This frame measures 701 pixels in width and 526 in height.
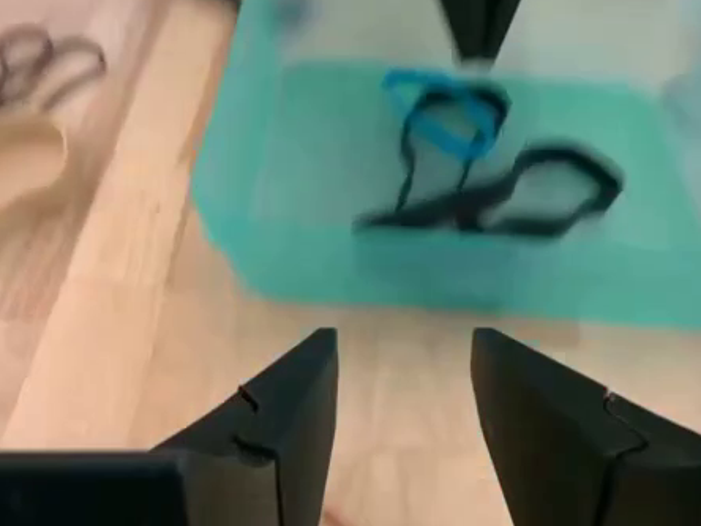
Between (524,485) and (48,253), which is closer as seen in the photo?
(524,485)

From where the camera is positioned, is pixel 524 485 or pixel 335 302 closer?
pixel 524 485

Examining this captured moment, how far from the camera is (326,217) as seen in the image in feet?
0.84

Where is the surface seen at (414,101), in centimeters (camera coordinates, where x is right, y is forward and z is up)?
(3.7, 29.6, 9.3)

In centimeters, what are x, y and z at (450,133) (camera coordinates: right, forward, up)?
(5.6, 28.7, 7.2)

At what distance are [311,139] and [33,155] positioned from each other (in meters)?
0.14

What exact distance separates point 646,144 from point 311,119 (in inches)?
7.65

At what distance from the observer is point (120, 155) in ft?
0.88

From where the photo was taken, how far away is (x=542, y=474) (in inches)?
2.95

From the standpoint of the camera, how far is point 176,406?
8.01 inches

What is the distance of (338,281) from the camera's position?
211mm

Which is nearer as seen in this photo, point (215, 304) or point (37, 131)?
point (215, 304)

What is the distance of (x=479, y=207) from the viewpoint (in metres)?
0.24

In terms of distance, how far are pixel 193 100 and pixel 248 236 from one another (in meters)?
0.15

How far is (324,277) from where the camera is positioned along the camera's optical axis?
0.21m

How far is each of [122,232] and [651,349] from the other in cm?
24.9

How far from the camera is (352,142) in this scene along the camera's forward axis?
282 millimetres

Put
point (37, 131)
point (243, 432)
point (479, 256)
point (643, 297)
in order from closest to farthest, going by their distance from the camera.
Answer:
point (243, 432) → point (479, 256) → point (643, 297) → point (37, 131)

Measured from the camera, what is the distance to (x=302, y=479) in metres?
0.07

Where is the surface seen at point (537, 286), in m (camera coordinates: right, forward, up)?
(0.074, 0.203, -0.009)

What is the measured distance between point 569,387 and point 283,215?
0.638 feet

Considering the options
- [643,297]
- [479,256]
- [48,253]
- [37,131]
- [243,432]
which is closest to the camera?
[243,432]

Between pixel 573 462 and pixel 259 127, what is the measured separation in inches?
9.86
